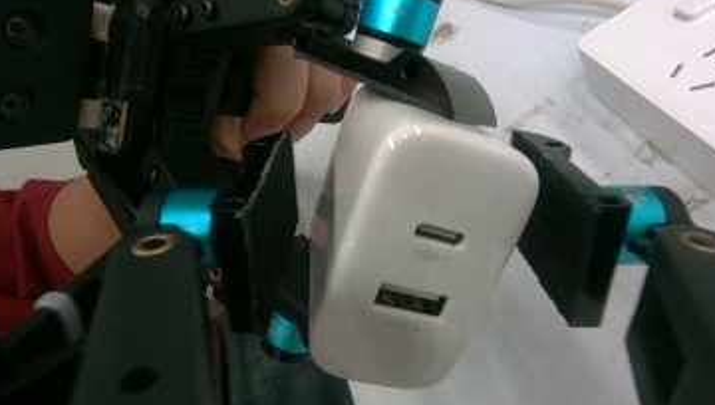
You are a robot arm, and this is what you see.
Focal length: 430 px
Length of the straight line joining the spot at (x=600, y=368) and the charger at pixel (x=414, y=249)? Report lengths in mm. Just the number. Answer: 114
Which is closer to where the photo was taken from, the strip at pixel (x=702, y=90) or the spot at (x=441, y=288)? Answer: spot at (x=441, y=288)
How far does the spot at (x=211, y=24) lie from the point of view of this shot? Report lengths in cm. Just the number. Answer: 11.0
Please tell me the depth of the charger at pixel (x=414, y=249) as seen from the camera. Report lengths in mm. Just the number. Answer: 81
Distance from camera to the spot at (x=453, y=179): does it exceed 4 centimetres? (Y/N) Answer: Y
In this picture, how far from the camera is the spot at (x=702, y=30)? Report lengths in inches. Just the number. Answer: 6.8
